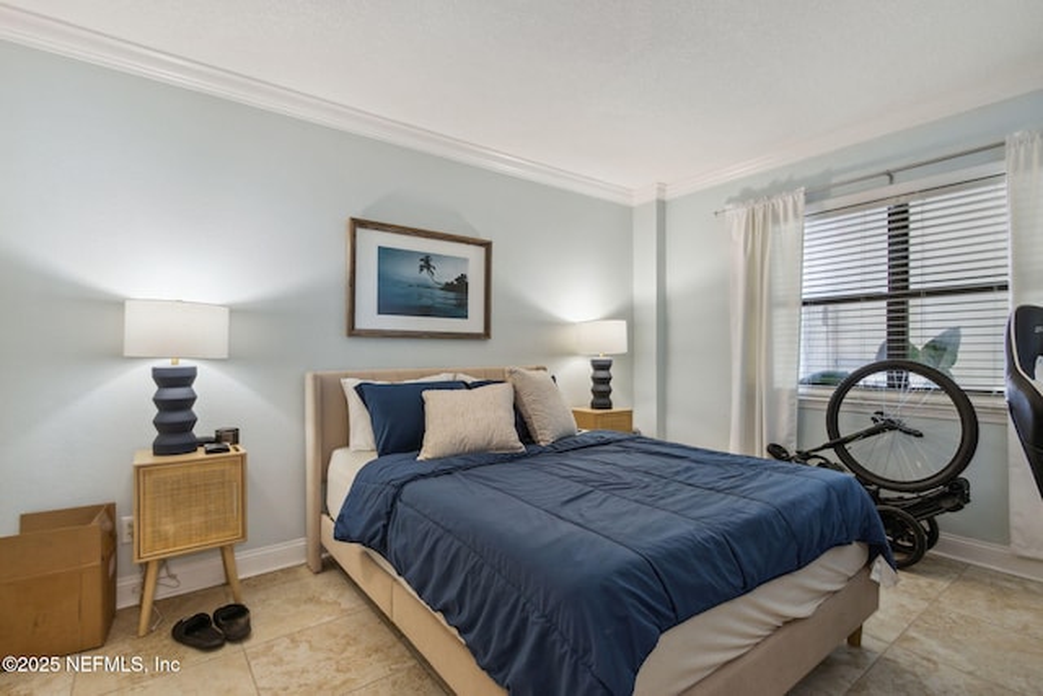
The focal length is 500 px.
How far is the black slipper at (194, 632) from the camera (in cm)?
204.8
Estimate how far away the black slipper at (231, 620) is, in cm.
212.5
